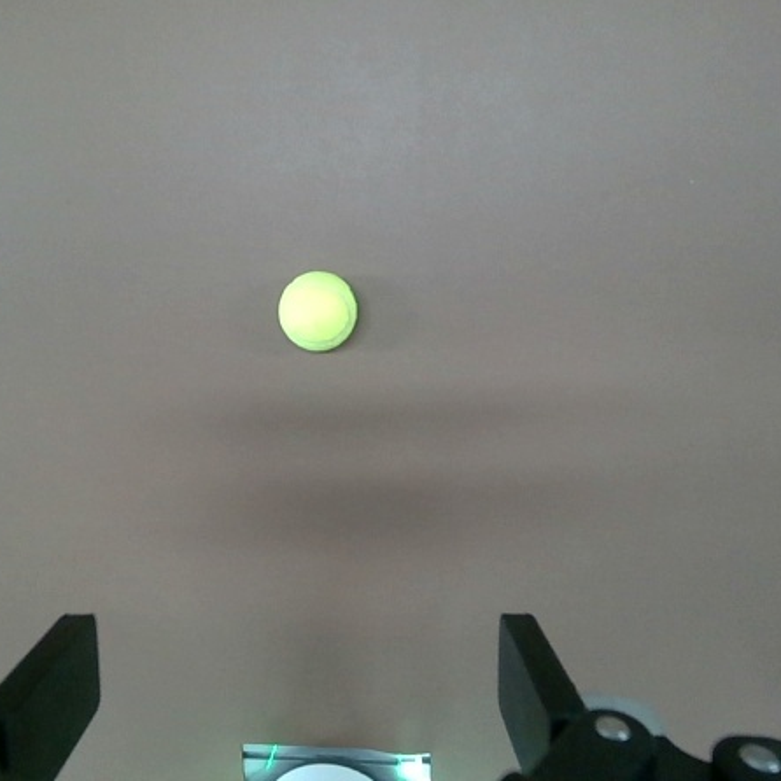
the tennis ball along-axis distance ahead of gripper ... 395mm
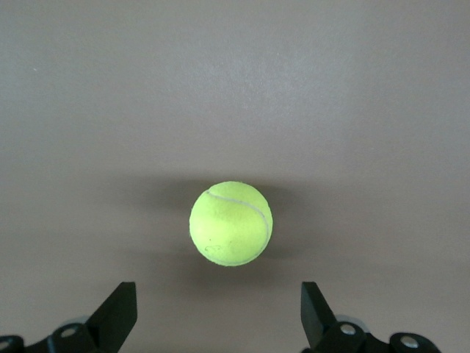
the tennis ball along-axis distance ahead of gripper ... 46mm
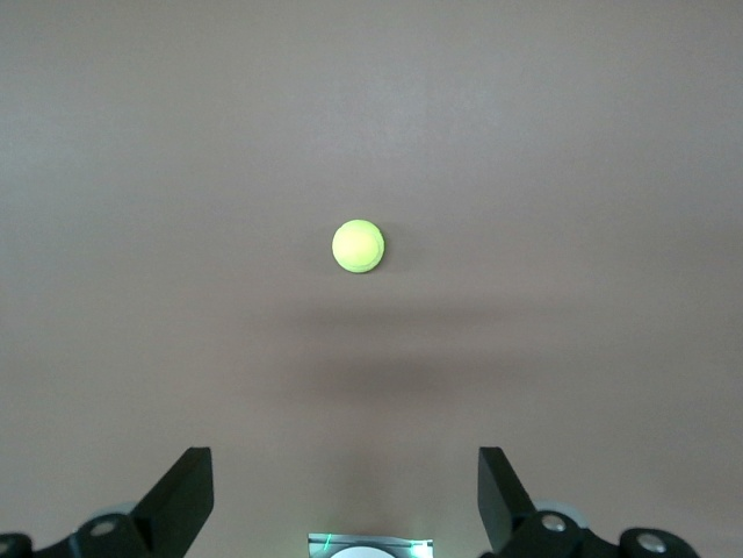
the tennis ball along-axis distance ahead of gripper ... 395mm
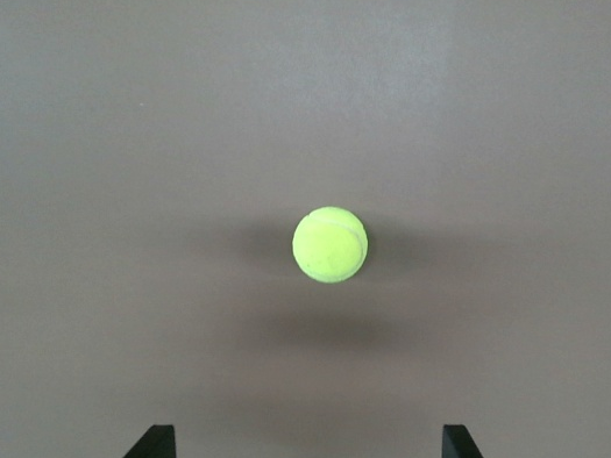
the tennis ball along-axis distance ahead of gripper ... 216mm
